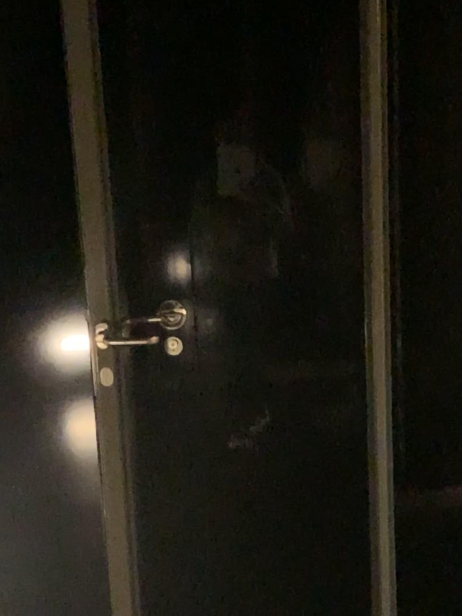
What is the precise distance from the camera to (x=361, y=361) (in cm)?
230

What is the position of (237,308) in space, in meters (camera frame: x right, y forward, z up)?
(0.02, 2.48, 0.00)

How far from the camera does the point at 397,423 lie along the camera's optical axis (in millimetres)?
2448

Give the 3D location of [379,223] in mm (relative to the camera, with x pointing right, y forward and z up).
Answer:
(353, 2232, 200)

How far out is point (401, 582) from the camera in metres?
2.56

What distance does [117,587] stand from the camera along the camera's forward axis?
95.2 inches

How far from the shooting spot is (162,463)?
257 cm

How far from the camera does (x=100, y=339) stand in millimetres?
2298

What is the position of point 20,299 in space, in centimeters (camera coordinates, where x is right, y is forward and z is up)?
(-55, 253, 2)

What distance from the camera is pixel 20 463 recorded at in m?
2.63

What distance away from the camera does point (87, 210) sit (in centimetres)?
226

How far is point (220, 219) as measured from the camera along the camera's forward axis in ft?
7.95
